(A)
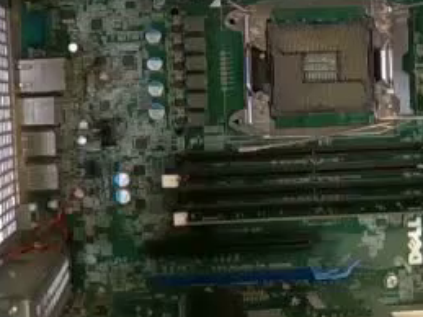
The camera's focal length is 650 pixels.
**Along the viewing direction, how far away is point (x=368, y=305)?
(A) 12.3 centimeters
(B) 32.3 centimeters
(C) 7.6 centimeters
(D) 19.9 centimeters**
B

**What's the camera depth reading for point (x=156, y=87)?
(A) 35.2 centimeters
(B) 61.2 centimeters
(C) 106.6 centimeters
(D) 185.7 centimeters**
A

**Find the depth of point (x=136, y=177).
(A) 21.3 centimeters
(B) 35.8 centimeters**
B

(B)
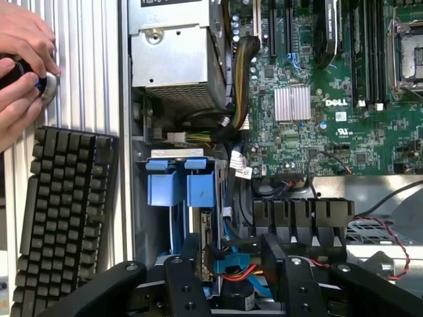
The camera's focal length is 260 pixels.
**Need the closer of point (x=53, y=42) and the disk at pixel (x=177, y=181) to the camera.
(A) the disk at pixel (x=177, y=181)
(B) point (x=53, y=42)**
A

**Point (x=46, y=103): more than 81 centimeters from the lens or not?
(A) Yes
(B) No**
B

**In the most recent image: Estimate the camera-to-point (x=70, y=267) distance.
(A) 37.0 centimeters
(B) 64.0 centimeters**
A

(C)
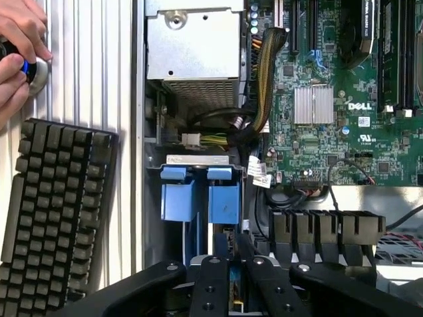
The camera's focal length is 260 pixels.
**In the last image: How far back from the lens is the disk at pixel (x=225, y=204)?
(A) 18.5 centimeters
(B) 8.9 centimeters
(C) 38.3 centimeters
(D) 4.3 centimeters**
A

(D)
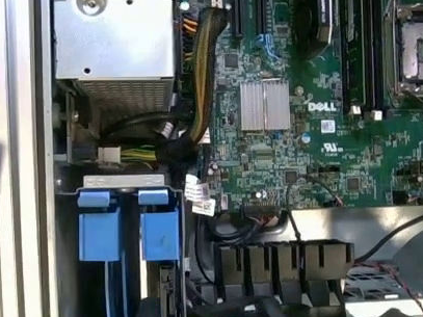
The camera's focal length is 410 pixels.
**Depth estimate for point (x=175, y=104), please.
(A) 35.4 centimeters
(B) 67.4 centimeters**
A

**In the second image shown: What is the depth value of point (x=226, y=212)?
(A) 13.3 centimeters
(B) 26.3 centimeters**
B

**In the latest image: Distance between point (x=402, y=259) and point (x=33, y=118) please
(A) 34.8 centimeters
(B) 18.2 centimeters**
A

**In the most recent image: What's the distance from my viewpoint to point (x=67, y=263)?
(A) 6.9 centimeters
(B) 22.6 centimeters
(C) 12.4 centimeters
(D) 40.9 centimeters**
B

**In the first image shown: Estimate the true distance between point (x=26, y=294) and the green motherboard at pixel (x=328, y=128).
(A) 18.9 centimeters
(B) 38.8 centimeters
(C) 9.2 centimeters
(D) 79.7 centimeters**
A

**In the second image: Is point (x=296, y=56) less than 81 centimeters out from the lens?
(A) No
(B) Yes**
B

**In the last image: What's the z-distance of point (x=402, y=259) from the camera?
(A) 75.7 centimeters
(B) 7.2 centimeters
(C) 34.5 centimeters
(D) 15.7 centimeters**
C

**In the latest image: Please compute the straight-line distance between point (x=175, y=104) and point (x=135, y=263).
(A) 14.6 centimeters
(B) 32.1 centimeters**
A

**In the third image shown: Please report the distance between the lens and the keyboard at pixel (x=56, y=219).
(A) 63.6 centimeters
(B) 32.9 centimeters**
B

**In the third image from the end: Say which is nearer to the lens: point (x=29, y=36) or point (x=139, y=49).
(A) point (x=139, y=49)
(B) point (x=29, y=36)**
A

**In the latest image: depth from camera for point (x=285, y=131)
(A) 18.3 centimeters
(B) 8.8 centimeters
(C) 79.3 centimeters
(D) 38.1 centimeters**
D

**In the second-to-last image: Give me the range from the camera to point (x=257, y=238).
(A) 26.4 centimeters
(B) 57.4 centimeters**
A

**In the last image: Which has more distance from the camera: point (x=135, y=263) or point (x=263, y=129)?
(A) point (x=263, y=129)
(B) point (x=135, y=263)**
A

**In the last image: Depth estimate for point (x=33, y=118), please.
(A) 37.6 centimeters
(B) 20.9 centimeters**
A

